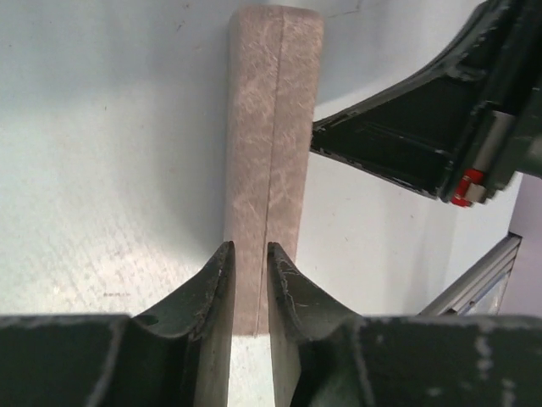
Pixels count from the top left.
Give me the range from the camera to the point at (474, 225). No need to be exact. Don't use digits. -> twenty inches
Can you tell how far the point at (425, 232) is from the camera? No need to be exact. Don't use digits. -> seventeen inches
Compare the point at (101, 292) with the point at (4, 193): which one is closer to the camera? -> the point at (4, 193)
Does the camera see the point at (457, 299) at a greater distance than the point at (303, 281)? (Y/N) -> Y
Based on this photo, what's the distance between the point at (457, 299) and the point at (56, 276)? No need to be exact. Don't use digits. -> twenty-three inches
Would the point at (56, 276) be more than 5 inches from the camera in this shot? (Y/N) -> Y
